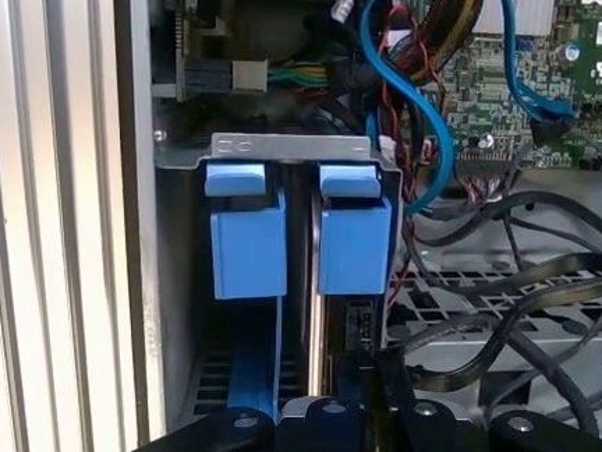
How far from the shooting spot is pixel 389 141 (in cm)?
23.9

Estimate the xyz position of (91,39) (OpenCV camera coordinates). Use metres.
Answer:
(-0.106, -0.095, 0.279)

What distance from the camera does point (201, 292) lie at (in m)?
0.254

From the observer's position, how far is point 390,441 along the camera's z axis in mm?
113

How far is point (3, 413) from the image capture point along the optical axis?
326 mm

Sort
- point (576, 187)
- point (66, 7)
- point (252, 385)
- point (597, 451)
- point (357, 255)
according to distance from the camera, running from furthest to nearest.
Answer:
point (576, 187) → point (66, 7) → point (252, 385) → point (357, 255) → point (597, 451)

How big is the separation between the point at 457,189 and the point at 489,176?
1.9cm

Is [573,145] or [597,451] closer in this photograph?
[597,451]

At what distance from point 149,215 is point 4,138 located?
0.626ft

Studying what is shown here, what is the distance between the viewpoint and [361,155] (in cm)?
15.3

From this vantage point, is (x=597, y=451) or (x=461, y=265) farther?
(x=461, y=265)

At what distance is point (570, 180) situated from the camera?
1.051 feet

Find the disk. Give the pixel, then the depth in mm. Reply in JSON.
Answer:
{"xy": [356, 328], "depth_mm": 174}

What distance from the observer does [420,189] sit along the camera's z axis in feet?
1.010

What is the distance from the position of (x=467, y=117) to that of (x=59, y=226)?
228 mm

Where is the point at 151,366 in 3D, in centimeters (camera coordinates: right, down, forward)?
(-4.1, 3.8, 15.4)

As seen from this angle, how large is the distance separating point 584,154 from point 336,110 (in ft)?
0.511

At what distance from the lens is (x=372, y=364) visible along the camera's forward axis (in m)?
0.146

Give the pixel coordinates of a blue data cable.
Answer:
(435, 122)

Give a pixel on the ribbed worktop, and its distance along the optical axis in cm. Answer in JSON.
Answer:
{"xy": [0, 211], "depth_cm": 29.7}
